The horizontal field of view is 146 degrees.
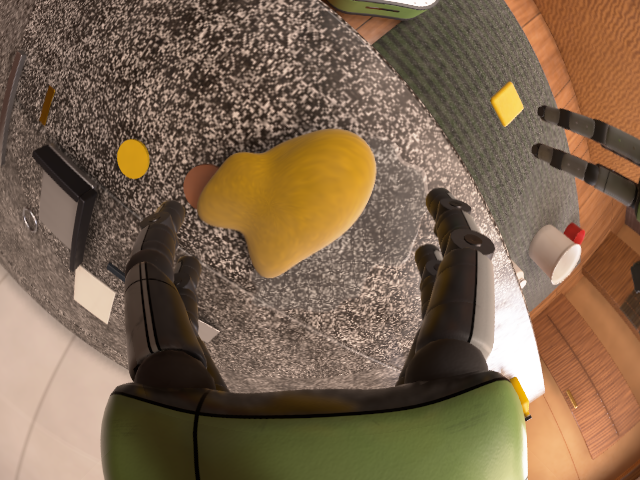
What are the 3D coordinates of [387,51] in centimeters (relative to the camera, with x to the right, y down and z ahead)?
(30.3, -84.7, 87.8)

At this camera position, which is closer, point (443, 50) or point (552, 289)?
point (443, 50)

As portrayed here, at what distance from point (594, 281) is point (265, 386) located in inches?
140.98

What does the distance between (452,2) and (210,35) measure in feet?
4.372

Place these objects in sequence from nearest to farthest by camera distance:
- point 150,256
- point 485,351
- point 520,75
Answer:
point 485,351 → point 150,256 → point 520,75

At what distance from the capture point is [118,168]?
23.8cm

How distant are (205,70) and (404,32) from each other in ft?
3.655

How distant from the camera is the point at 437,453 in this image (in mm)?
22

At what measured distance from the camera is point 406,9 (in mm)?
632

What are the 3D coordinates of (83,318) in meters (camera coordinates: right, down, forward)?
(-0.565, 0.187, 0.388)

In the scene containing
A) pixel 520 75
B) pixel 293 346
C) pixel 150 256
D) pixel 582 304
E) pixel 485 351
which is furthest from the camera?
pixel 582 304

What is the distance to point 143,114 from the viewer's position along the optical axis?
0.210 meters

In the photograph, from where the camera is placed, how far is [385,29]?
835 mm

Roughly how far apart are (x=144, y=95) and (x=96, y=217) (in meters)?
0.200

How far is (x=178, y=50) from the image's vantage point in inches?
7.07

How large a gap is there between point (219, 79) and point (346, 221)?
201 mm

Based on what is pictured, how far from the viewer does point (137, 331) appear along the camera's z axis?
44mm

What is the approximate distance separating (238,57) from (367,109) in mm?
144

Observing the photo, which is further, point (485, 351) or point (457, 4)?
point (457, 4)

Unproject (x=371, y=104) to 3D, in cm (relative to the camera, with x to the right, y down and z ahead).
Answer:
(5.3, -14.0, 23.0)

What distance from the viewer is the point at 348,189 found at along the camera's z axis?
0.748 ft

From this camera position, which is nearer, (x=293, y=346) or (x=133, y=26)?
(x=133, y=26)

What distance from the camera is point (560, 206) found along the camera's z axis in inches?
53.61
